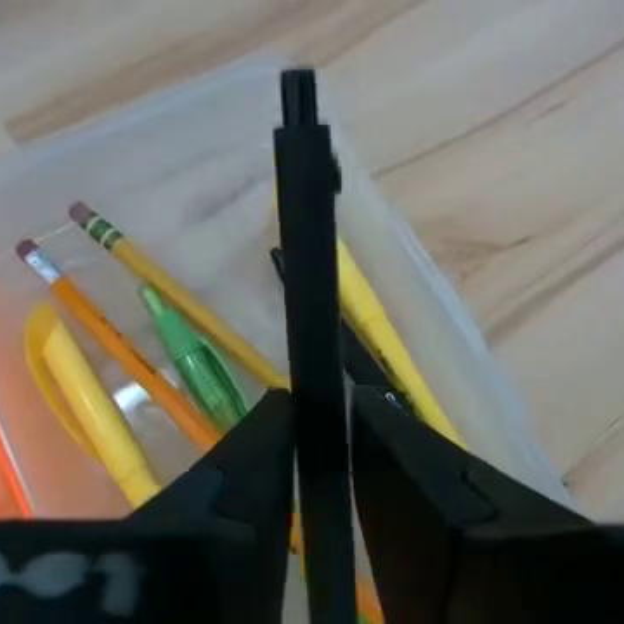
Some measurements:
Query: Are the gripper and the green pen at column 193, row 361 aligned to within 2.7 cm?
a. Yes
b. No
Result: b. No
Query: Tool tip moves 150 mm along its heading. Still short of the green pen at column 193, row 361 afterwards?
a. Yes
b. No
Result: b. No
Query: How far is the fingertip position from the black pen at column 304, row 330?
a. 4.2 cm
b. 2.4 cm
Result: b. 2.4 cm
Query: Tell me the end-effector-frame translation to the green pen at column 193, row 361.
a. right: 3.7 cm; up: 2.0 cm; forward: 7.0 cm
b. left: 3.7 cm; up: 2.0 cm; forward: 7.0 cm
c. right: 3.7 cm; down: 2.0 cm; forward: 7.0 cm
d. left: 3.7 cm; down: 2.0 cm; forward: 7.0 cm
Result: d. left: 3.7 cm; down: 2.0 cm; forward: 7.0 cm
